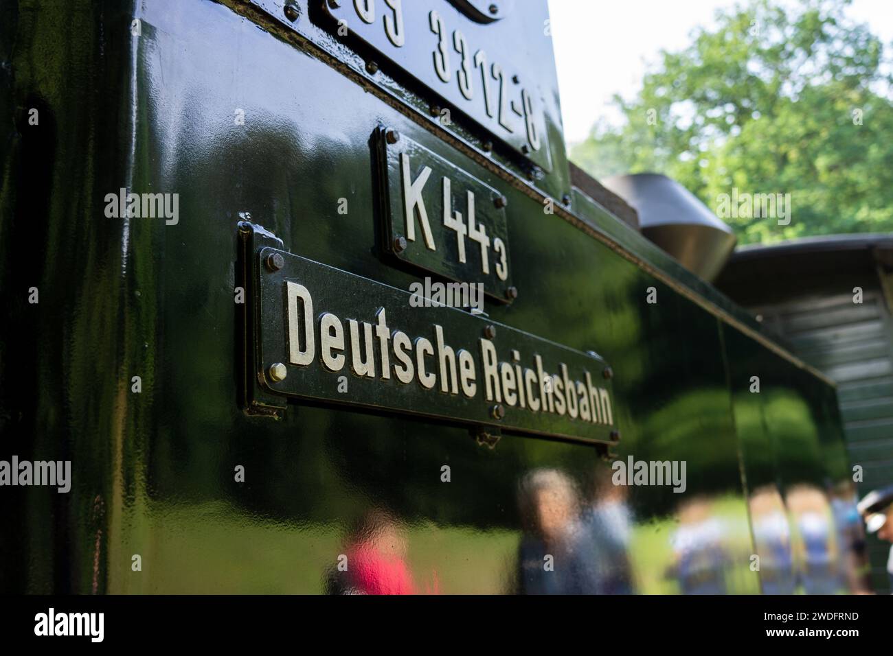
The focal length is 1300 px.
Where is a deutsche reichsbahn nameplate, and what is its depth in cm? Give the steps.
Pixel: (416, 357)
Endpoints: (258, 311), (612, 410)
Size in the image = √((612 - 258)² + (410 - 311)²) = 368 px
Actual size ≈ 40.4 cm
Depth = focal length · actual size / size in the image = 1300 · 40.4 / 368 = 142.7 cm
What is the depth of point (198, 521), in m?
1.192
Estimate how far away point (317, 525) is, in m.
1.305
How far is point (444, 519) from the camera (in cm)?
148.2
